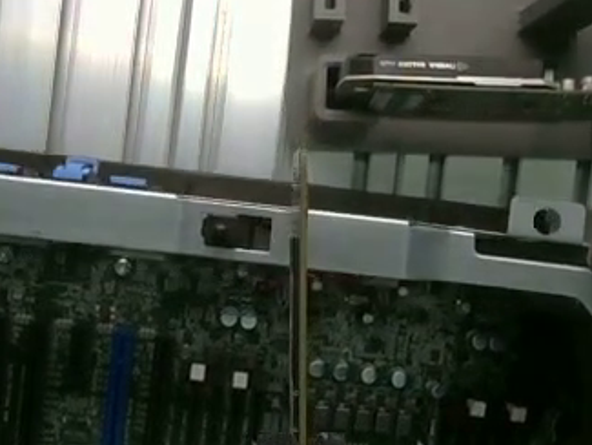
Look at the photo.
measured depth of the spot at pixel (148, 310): 35.3 centimeters
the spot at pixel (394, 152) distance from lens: 37.7 centimeters
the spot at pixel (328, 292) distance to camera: 35.9 centimeters
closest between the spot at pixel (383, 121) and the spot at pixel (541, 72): the spot at pixel (541, 72)
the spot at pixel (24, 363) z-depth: 34.7 centimeters
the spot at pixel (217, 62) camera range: 36.8 centimeters
